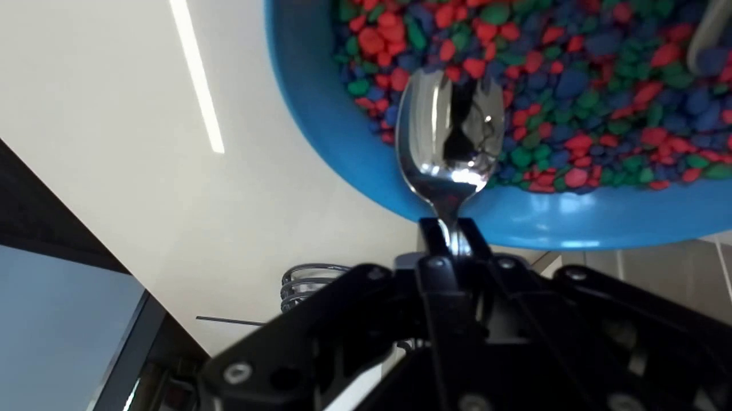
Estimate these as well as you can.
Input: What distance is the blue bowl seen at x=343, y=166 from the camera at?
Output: approx. 0.166 m
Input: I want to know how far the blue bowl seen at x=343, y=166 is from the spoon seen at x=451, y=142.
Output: approx. 0.043 m
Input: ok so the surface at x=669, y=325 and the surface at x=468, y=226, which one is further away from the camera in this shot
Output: the surface at x=468, y=226
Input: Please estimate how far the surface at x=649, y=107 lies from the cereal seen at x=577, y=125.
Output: approx. 0.023 m
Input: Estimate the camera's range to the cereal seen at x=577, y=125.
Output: approx. 0.159 m
